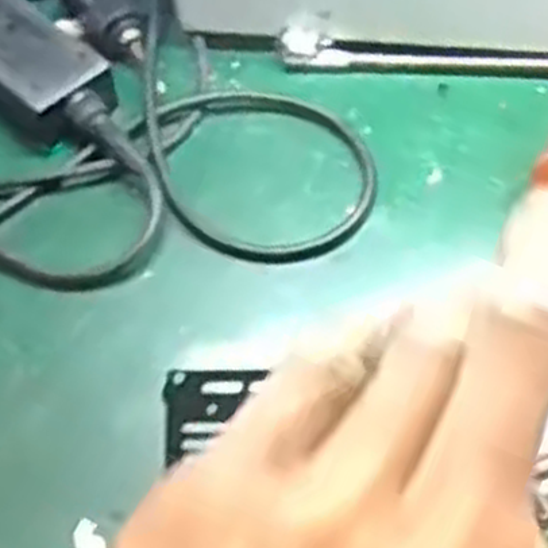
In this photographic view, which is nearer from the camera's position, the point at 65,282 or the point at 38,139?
the point at 65,282

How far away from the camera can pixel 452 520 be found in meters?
0.147

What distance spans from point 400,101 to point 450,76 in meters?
0.035

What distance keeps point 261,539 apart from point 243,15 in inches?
19.71

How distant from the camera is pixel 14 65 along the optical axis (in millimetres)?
603

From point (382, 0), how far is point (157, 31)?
12.9cm

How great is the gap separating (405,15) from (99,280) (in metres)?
0.227

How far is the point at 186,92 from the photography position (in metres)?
0.616

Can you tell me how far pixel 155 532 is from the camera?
153mm

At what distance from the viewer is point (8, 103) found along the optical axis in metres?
0.606

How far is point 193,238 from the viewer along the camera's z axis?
561 mm

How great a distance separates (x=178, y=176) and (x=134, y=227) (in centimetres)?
3.7

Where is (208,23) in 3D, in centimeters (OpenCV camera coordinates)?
(-3.6, -14.1, 62.8)

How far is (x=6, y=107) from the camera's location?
60.9 cm

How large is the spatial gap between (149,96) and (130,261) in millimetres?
103

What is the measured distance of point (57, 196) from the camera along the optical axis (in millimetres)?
586

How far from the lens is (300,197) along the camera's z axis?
57.1 cm

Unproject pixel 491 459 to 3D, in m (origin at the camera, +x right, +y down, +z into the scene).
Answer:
(0.031, 0.027, 0.152)

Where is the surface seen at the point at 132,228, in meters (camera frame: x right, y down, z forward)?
(-0.072, -0.023, 0.565)
